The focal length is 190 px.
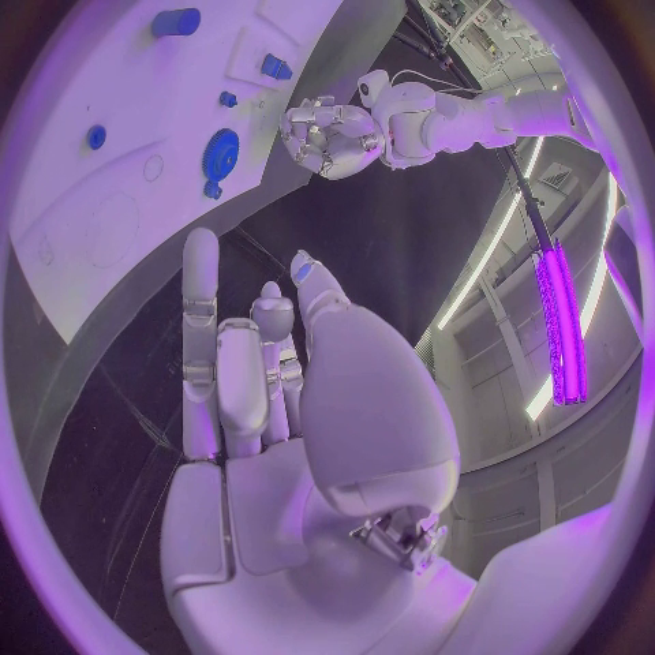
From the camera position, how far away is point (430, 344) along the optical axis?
5.981 feet

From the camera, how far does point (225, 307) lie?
75.5 cm

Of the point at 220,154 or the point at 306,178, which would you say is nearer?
the point at 220,154

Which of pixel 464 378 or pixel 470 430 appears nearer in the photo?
pixel 470 430

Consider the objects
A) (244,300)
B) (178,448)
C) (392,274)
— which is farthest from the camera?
(392,274)

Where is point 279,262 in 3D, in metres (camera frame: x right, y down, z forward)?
(-0.243, -0.300, 1.034)

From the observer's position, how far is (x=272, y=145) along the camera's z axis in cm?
28.9

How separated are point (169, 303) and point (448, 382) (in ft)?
7.657

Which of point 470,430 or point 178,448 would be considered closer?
point 178,448

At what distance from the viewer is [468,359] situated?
2.157 metres

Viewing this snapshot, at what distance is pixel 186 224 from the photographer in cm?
20.6

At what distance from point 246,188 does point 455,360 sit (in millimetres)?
2599

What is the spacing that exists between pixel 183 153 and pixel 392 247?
3.205 feet

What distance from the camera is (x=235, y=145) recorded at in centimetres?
18.4

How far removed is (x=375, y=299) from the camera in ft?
3.580

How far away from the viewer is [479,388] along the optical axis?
75.76 inches

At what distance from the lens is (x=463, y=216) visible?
0.762 metres

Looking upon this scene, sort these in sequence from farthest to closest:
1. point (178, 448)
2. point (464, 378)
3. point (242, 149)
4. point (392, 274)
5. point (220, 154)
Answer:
point (464, 378)
point (392, 274)
point (178, 448)
point (242, 149)
point (220, 154)

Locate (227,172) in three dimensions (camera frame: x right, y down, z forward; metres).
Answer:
(-0.129, -0.170, 0.201)

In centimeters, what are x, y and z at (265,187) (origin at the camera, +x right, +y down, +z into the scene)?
(-13.4, -27.1, 38.8)

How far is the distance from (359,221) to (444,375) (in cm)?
160.4

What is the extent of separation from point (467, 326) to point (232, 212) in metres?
3.115

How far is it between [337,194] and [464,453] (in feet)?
7.229
